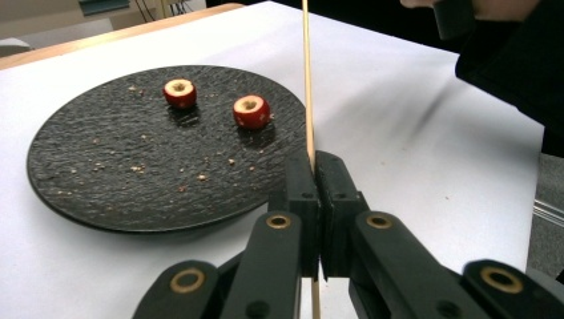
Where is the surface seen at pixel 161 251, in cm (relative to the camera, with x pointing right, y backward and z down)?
(-7.3, -17.4, 5.6)

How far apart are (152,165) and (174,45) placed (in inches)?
9.98

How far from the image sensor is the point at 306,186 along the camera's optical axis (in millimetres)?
83

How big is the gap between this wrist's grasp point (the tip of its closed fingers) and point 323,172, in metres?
0.023

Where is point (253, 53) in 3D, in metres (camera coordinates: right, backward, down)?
(-0.040, -0.396, -0.146)

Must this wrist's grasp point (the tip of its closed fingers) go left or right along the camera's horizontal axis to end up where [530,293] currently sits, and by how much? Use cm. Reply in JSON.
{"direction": "right", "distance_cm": 3.5}

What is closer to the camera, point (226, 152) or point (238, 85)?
point (226, 152)

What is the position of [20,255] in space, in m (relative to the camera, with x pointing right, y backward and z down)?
(-0.152, -0.167, 0.056)

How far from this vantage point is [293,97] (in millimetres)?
272

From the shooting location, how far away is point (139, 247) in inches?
6.89

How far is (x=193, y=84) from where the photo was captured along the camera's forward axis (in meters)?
0.293

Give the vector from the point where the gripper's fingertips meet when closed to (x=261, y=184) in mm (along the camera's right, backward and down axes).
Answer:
(-24, -83, 9)

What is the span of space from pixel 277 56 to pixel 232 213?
0.935 ft

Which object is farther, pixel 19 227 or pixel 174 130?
pixel 174 130

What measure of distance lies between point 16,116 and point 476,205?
15.74 inches

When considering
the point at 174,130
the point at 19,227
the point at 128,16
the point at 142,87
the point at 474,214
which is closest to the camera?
the point at 19,227

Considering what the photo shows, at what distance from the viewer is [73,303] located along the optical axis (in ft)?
0.491

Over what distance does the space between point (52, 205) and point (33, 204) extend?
46 mm

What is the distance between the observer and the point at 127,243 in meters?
0.177

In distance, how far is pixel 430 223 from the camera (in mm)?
201

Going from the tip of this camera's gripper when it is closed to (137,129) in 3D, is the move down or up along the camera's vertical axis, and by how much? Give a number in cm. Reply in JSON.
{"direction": "up", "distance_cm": 3.3}

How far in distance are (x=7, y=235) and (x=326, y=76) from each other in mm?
327

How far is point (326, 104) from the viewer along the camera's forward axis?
1.021 feet

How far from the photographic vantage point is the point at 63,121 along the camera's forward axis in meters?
0.225

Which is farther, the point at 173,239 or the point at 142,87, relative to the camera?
the point at 142,87

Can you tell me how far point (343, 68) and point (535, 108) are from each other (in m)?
0.210

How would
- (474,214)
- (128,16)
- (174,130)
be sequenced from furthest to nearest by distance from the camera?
(128,16), (174,130), (474,214)
